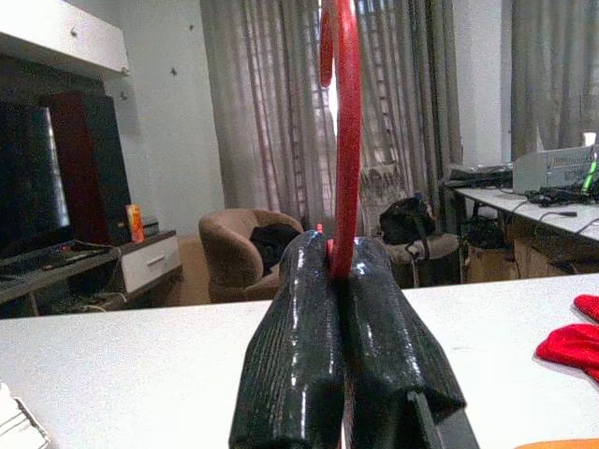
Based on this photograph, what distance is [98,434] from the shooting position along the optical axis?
0.346 metres

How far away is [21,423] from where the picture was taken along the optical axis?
35.0 centimetres

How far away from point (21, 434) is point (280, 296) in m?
0.394

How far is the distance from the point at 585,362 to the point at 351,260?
40.0 centimetres

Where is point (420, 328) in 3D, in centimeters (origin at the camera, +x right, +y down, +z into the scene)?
(2.1, 1.8, 6.6)

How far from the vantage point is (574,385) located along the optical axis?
1.113 feet

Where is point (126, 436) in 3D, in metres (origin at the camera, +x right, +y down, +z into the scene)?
(-0.158, 0.192, 0.340)

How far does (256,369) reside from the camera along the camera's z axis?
2.44 inches

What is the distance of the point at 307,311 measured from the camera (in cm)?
6.7

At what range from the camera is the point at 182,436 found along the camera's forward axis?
333 mm

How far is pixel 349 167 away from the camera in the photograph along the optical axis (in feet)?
0.214

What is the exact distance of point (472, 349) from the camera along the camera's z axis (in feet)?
1.370

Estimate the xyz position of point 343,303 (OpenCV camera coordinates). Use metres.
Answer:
(0.008, 0.016, 0.077)

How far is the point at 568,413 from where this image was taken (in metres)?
0.306
